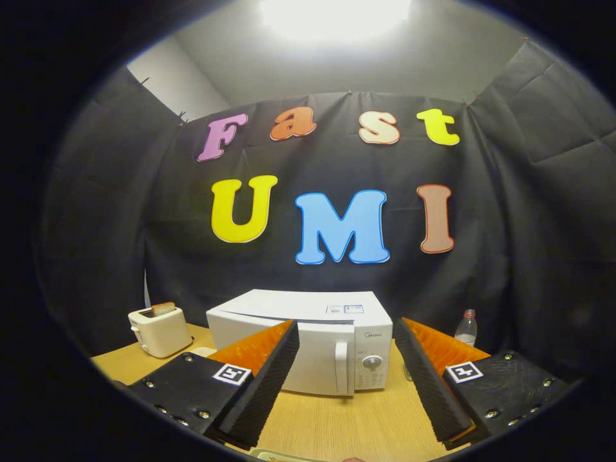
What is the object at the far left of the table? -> a white toaster
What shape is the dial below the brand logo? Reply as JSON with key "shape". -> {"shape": "round"}
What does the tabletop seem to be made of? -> It seems to be made of light-coloured wood.
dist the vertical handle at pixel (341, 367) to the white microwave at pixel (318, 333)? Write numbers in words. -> Eighty-four millimetres.
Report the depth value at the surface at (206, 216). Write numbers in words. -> Eight hundred sixty millimetres.
